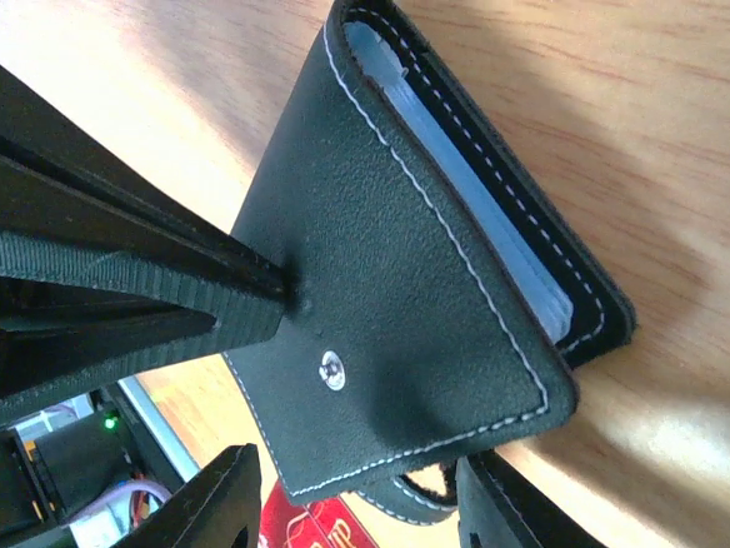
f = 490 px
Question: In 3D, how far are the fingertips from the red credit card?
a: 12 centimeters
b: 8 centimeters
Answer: a

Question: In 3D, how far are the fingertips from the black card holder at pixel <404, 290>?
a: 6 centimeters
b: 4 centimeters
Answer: b

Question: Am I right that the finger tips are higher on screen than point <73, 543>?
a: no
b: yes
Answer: b

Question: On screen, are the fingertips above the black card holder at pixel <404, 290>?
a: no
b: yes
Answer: a

